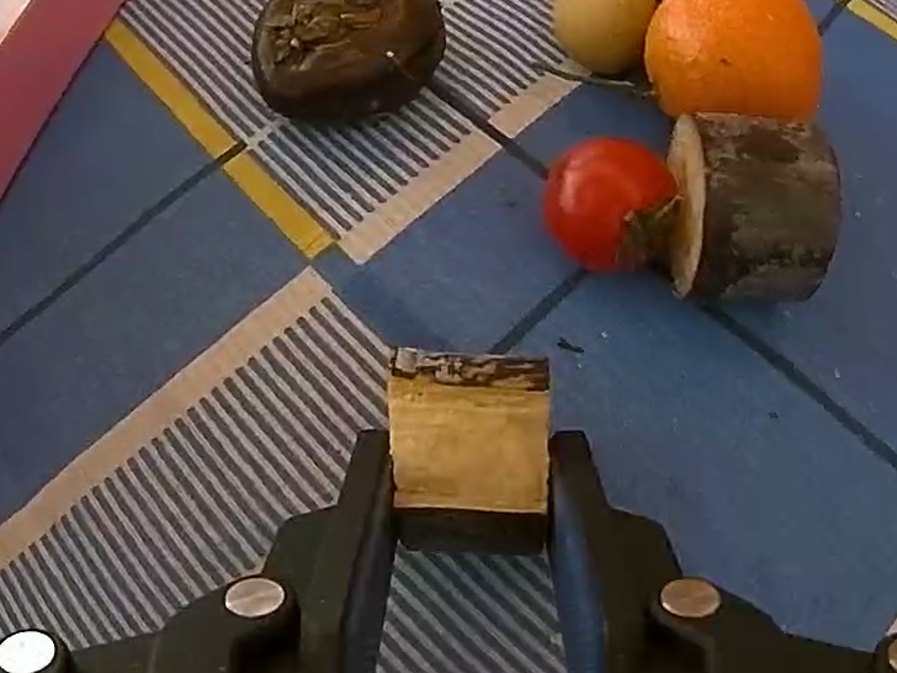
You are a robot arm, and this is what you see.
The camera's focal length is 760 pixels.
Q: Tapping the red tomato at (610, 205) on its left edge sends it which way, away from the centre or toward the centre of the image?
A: Away from the centre
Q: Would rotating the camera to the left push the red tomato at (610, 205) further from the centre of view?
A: Yes
